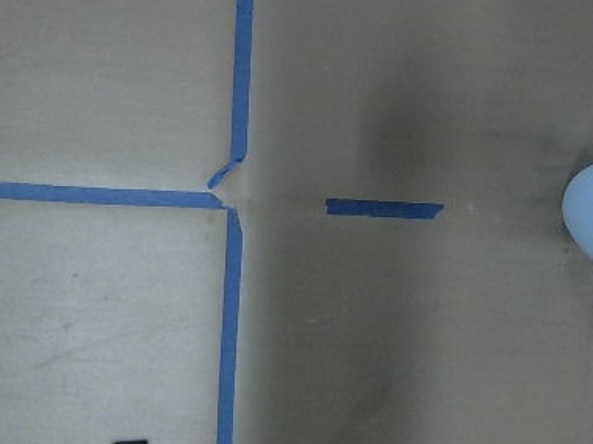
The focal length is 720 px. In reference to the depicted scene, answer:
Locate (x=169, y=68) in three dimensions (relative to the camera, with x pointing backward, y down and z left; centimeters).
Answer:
(-43.4, -9.3, 7.6)

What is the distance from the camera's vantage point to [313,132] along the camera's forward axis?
1.453 ft

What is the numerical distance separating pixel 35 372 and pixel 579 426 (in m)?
0.355

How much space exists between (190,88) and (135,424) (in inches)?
8.54

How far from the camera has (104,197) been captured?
1.468 ft

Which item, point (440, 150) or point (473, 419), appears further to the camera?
point (473, 419)

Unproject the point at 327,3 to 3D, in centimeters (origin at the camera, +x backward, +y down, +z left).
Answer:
(-42.9, -13.1, -1.9)

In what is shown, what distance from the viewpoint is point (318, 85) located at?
1.436 ft

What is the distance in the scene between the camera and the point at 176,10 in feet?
1.403

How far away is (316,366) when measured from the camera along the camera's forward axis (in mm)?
470

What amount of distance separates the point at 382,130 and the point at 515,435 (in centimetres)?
22.1

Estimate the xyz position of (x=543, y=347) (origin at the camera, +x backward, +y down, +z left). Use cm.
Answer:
(-47.2, 8.2, -16.1)

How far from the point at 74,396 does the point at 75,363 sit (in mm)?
22

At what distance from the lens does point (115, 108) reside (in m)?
0.438

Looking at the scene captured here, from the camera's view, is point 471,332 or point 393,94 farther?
point 471,332

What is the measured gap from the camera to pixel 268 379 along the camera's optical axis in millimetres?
471

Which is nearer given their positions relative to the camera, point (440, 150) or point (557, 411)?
point (440, 150)

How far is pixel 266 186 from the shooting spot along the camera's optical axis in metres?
0.449

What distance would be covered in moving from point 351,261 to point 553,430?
7.02 inches

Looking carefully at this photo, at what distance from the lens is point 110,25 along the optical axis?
0.429 m

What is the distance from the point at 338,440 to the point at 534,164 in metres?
0.218
